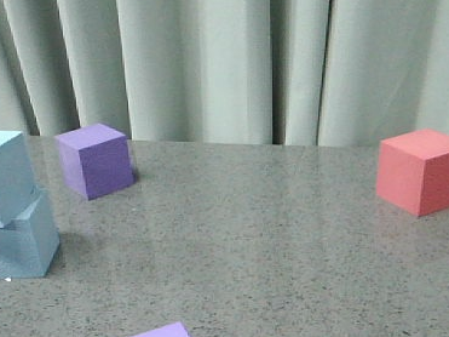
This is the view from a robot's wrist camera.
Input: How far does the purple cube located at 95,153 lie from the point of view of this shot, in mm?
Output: 643 mm
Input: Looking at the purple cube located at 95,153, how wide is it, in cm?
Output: 7.9 cm
